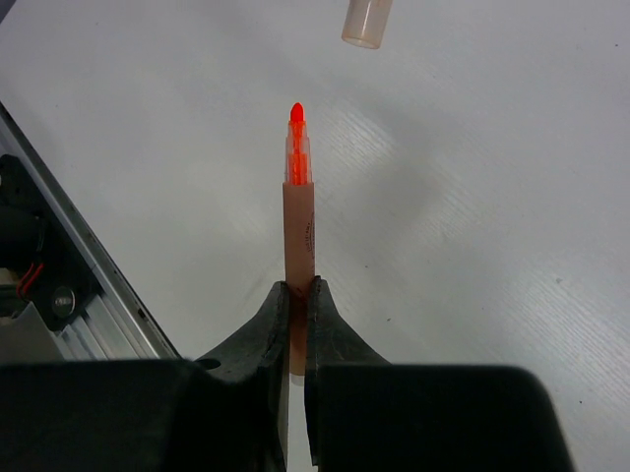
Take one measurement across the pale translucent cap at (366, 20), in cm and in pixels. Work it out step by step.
Physical span ~ 3.2 cm
Endpoints: (347, 16), (385, 25)
Span in the image = sqrt((385 - 347)**2 + (25 - 16)**2) = 39 px
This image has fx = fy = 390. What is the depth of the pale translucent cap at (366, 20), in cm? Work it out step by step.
Distance from the camera = focal length * physical span / span in the image = 390 * 3.2 / 39 = 32.0 cm
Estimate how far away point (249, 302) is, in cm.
32.0
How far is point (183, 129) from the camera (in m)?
0.355
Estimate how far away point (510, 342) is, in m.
0.253
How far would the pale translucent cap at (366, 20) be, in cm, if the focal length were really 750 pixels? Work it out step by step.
Distance from the camera = focal length * physical span / span in the image = 750 * 3.2 / 39 = 61.5 cm
